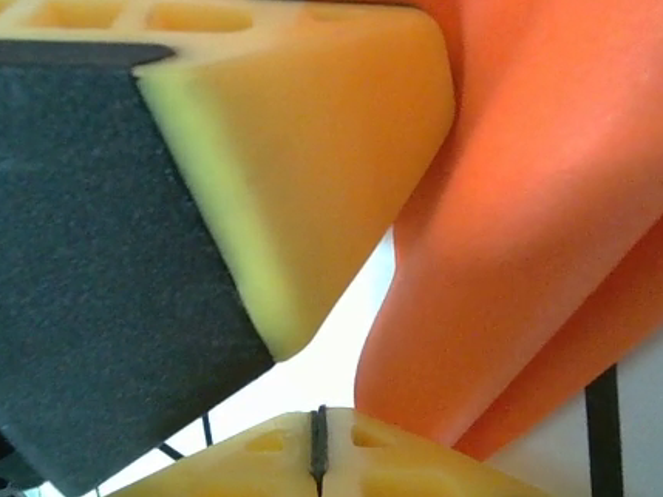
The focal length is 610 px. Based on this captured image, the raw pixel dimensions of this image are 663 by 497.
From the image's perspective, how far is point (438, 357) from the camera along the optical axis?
8.0 centimetres

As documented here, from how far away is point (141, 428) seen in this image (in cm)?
7.0

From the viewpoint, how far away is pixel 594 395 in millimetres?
74

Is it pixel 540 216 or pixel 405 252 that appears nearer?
pixel 540 216

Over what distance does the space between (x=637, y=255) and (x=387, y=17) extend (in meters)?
0.036

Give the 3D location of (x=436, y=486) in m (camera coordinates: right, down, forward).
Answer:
(0.012, 0.027, 0.071)

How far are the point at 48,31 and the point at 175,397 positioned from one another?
40 mm

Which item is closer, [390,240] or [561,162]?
[561,162]

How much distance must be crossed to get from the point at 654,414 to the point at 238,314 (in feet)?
0.155

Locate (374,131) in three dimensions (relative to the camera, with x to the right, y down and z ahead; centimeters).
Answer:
(0.5, -1.2, 6.4)

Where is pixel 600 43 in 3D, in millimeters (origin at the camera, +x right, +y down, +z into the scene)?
(25, -19, 56)

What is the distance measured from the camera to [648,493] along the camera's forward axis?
0.072 meters

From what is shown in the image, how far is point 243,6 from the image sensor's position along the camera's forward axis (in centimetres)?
6.3

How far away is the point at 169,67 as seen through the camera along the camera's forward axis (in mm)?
47

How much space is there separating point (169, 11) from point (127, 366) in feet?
0.123

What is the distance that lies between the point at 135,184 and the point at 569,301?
4.7 centimetres

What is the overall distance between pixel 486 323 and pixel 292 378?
58 mm

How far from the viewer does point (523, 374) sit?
0.078 m

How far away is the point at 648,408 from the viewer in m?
0.070

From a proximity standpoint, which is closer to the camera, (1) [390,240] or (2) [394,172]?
(2) [394,172]

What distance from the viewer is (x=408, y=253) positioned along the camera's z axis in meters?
0.084
